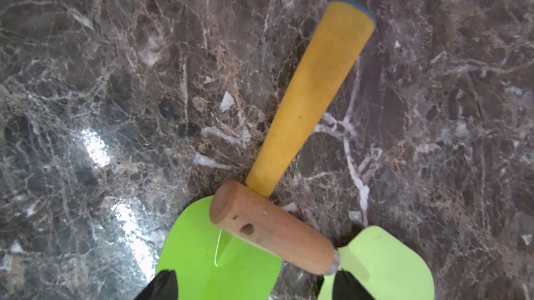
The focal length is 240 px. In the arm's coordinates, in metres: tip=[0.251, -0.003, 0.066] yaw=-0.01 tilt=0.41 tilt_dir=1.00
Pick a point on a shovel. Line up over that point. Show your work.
Shovel: pixel (227, 274)
Going straight down, the gripper lands at: (233, 221)
Error right in the picture ≈ -0.005 m
Error up in the picture ≈ -0.028 m
Picture right, in the arm's axes = (cos(yaw), sin(yaw)) = (cos(-0.01), sin(-0.01)) = (1.000, -0.010)
Picture up, in the arm's axes = (-sin(yaw), cos(yaw)) = (0.010, 1.000)
Move = error right · picture right + error up · picture up = -0.005 · (1.000, -0.010) + (-0.028) · (0.010, 1.000) = (-0.005, -0.028) m
Target = tip + move = (0.251, -0.003) + (-0.005, -0.028) = (0.246, -0.031) m
Distance to move = √((-0.005)² + (-0.028)²) = 0.028 m
Lined up already (within 0.02 m)? 0.028 ≥ 0.02, so no
